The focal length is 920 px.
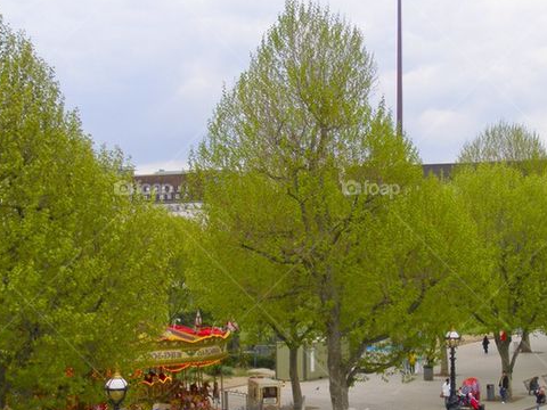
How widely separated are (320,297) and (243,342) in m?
8.86

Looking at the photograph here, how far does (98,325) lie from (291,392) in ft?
77.0

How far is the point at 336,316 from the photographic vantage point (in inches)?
1013

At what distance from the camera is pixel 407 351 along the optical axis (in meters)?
26.8

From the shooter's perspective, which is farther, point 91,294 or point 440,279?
point 440,279

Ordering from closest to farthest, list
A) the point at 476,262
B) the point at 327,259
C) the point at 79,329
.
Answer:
the point at 79,329, the point at 327,259, the point at 476,262

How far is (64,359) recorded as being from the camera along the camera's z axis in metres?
16.3

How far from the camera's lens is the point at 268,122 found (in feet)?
84.3

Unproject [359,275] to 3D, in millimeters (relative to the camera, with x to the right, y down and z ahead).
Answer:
(2347, 1910, 24979)

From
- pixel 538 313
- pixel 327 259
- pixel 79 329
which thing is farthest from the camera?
pixel 538 313

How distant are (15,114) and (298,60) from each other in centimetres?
1063

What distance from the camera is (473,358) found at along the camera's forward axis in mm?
49615

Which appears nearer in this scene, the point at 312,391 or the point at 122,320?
the point at 122,320

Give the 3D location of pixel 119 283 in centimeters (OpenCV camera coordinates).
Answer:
(-285, 145, 1731)

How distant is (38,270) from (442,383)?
26.8 m

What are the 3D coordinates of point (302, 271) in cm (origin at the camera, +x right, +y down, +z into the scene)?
(81, 186, 2564)

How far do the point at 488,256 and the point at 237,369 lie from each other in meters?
18.7

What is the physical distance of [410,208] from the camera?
26009 millimetres

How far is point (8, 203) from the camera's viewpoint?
16.6 meters

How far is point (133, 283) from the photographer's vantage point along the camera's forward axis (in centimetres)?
1732

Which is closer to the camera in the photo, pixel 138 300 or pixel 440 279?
pixel 138 300

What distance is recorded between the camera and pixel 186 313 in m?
60.1

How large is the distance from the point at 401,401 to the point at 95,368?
66.4ft
